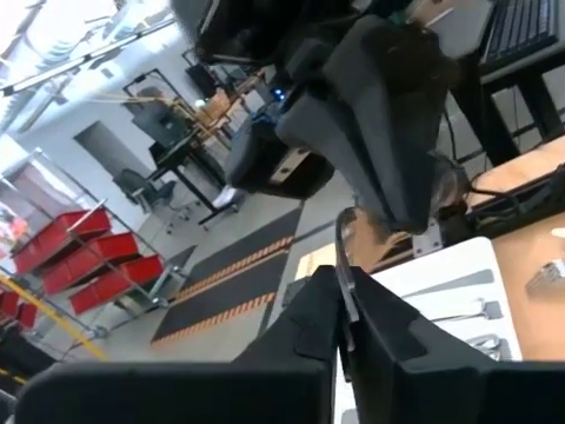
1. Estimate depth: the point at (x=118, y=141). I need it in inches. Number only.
191.4
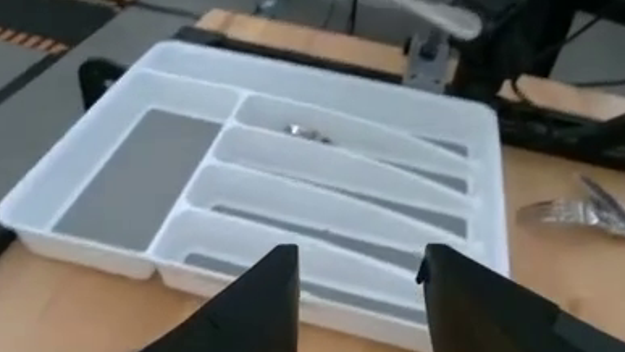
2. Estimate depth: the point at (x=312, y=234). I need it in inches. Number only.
18.2
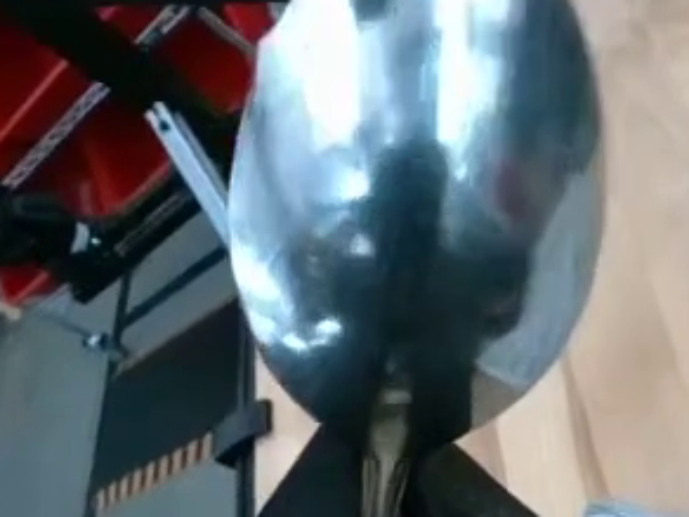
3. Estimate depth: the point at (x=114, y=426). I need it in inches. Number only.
94.2
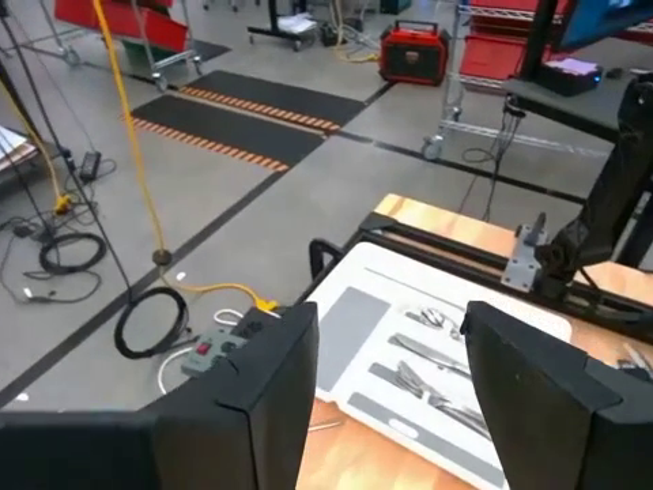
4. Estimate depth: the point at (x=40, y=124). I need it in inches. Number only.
119.7
